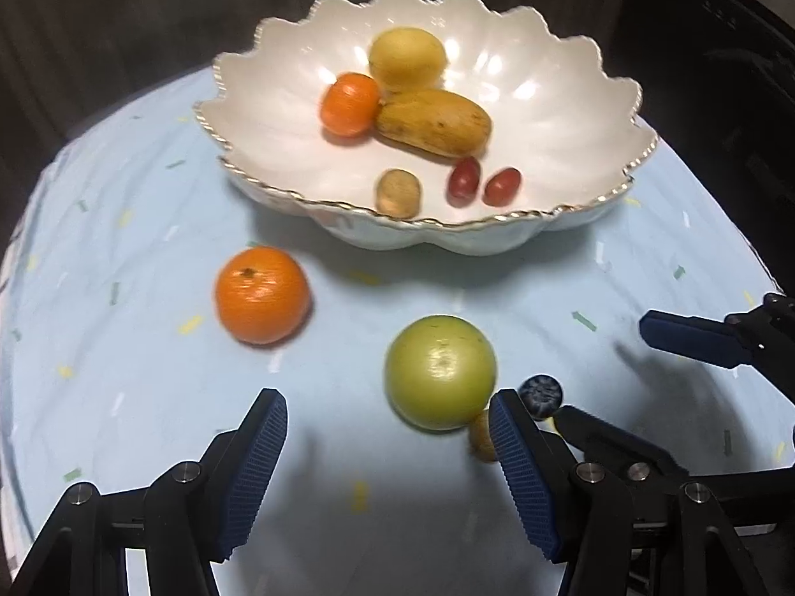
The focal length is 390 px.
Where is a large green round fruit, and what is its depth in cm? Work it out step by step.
Position in the image: (440, 364)
Endpoints: (435, 429), (445, 315)
Apparent size = sqrt((445 - 435)**2 + (429 - 315)**2) = 114 px
Real size ~ 4.6 cm
Distance = focal length * real size / apparent size = 390 * 4.6 / 114 = 15.7 cm
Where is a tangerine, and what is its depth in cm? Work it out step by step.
Position in the image: (262, 295)
Endpoints: (246, 250), (276, 341)
Apparent size = sqrt((276 - 246)**2 + (341 - 250)**2) = 96 px
Real size ~ 4.5 cm
Distance = focal length * real size / apparent size = 390 * 4.5 / 96 = 18.3 cm
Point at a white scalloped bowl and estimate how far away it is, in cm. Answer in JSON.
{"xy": [567, 125], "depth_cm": 25.1}
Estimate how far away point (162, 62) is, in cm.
40.3
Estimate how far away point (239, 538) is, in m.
0.069
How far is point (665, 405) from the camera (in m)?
0.166
